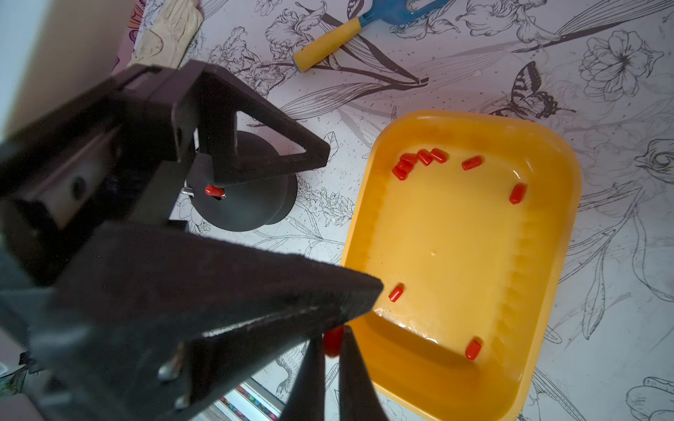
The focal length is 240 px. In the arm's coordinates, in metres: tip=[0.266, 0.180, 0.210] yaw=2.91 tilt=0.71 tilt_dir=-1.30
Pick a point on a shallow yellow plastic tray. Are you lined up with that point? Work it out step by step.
Shallow yellow plastic tray: pixel (474, 252)
Where the gripper would land if lowered vertically: (398, 277)
Offset right in the image ~ 0.079 m
Offset up in the image ~ 0.030 m
Image right, in the arm's axes = (cos(yaw), sin(yaw)) = (cos(2.91), sin(2.91)) = (-0.973, 0.230)
Image up, in the arm's axes = (-sin(yaw), cos(yaw)) = (-0.230, -0.973)
Move = offset right * image right + offset up * image up = 0.079 * (-0.973, 0.230) + 0.030 * (-0.230, -0.973) = (-0.084, -0.011) m
Goal = tip + move = (0.266, 0.180) + (-0.084, -0.011) = (0.182, 0.169) m
Distance to move = sqrt((-0.084)**2 + (-0.011)**2) = 0.085 m
Lined up (within 0.02 m)? 0.085 >= 0.02, so no
